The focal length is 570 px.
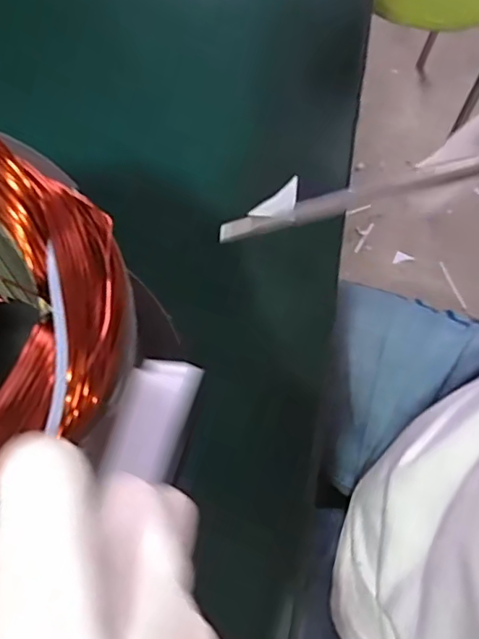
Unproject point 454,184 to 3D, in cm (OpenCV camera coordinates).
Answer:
(44.3, -27.4, 126.2)

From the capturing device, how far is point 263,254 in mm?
354

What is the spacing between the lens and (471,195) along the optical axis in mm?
1270

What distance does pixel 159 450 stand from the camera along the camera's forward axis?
159mm

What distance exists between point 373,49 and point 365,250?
1.662 ft

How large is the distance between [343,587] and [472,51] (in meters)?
1.308

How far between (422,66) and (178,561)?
4.980 feet

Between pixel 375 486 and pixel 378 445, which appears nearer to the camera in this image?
pixel 375 486

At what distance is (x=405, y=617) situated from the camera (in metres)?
0.347

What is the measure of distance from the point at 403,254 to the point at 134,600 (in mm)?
1188

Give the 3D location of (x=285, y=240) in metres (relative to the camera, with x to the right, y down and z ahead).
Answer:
(0.026, -0.046, 0.355)

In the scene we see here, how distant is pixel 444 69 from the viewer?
1424mm

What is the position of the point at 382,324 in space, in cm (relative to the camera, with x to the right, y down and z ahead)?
(13.0, 0.9, 54.6)

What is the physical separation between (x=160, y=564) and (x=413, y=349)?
45.1 cm

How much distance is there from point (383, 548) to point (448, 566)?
0.220 ft

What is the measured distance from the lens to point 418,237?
1245mm

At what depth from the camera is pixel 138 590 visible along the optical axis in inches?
4.38

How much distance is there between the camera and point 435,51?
1389 mm

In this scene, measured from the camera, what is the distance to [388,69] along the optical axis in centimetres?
142.4
